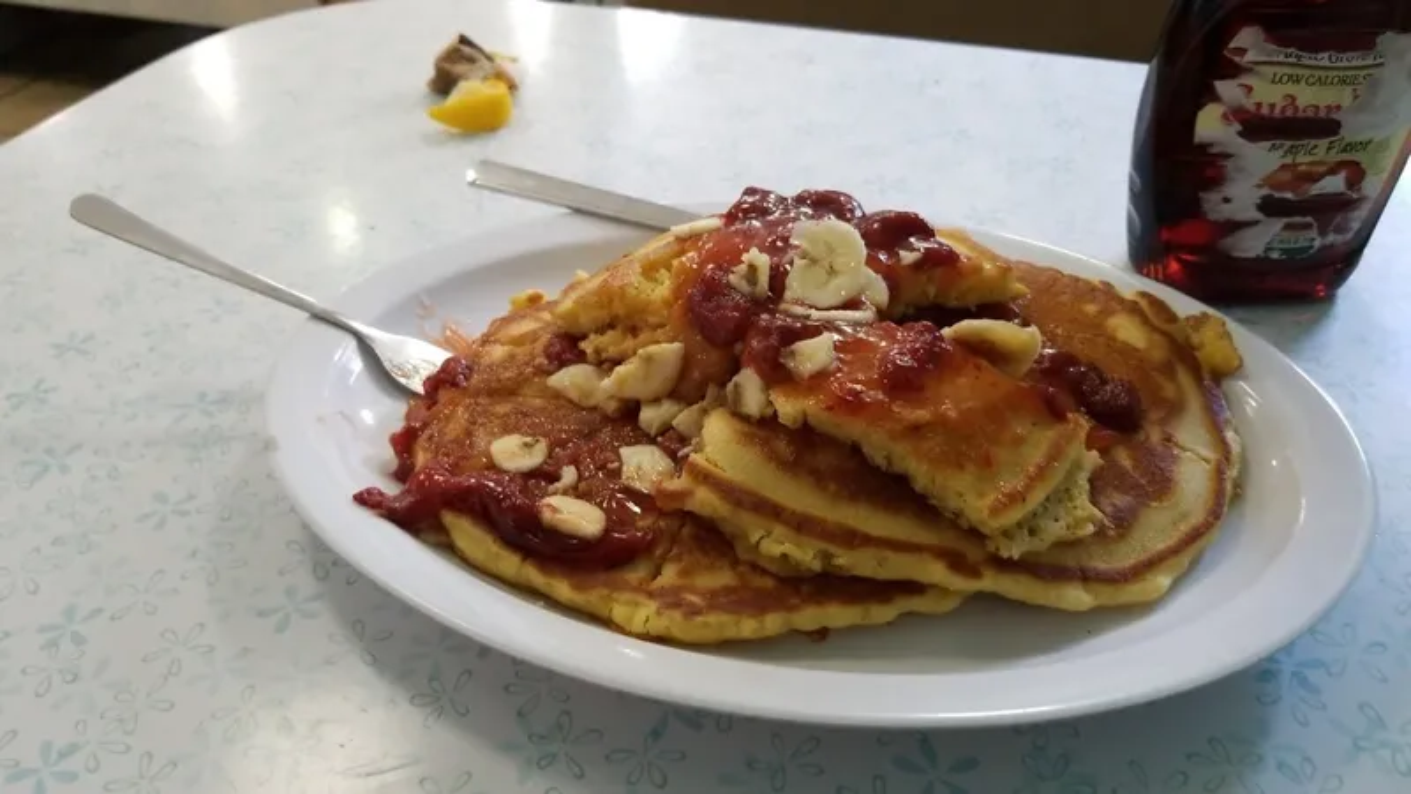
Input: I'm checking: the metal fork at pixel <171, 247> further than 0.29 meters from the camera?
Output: Yes
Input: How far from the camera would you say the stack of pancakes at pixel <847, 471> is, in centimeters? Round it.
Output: Roughly 45 centimeters
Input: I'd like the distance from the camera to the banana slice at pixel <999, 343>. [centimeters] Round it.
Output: Roughly 47 centimeters
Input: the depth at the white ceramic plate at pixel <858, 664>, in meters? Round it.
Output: Roughly 0.43 meters
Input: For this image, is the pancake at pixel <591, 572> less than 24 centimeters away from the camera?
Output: No
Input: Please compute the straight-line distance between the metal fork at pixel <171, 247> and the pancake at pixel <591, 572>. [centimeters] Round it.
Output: Roughly 20 centimeters
